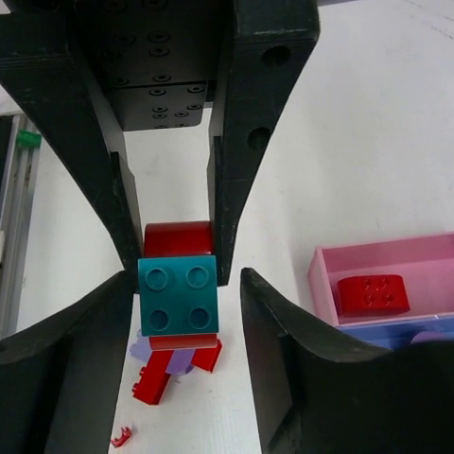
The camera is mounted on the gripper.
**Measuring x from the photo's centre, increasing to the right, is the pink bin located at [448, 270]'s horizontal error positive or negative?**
positive

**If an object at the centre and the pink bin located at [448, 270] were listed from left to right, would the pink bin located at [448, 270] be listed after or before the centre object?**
after

